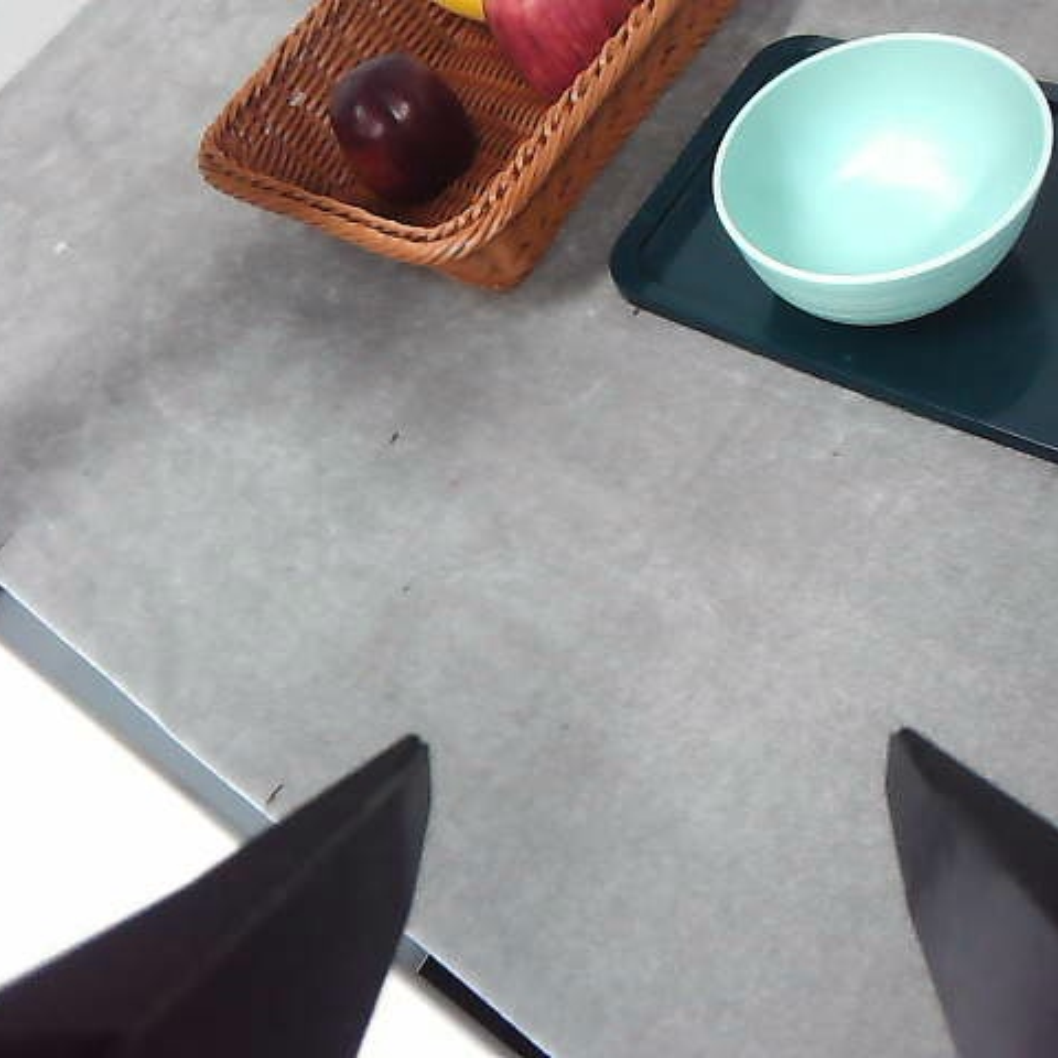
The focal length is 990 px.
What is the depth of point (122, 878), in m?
0.385
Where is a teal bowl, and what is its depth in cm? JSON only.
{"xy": [876, 177], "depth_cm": 41.8}
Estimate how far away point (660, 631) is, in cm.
36.5
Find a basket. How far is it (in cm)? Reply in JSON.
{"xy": [270, 153], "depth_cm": 50.9}
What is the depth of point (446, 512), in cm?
41.9
